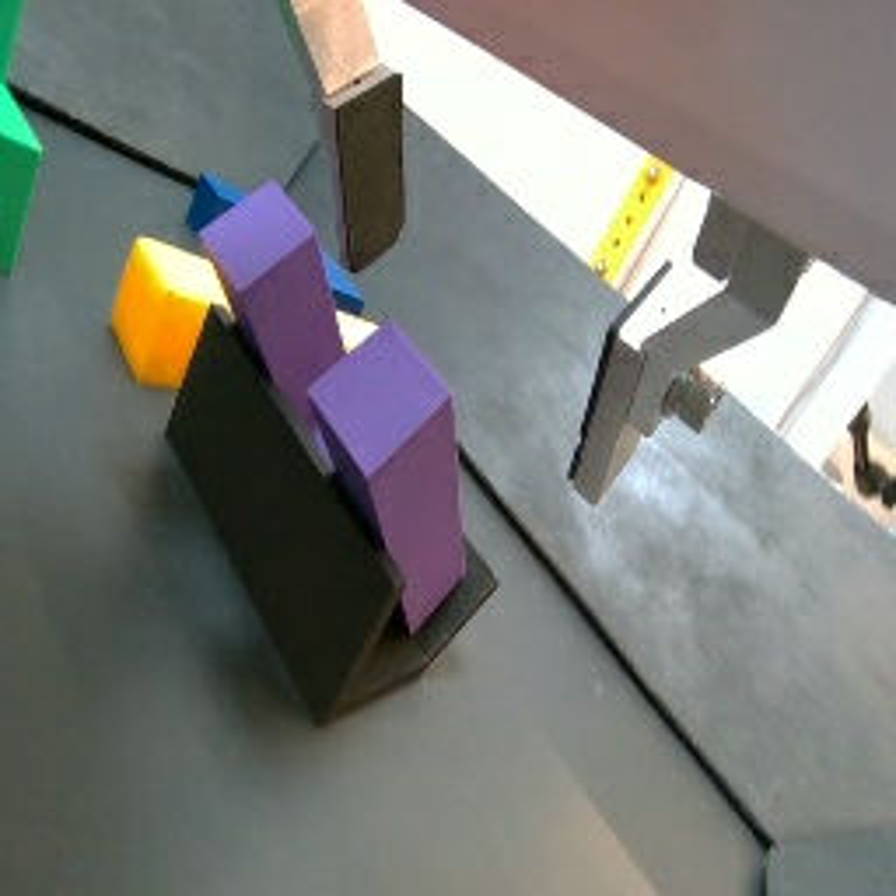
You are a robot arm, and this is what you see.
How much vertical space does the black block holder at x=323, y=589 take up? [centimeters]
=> As it sits, the black block holder at x=323, y=589 is 4.7 cm tall.
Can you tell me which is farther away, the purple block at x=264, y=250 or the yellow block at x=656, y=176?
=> Out of the purple block at x=264, y=250 and the yellow block at x=656, y=176, the one further from the camera is the yellow block.
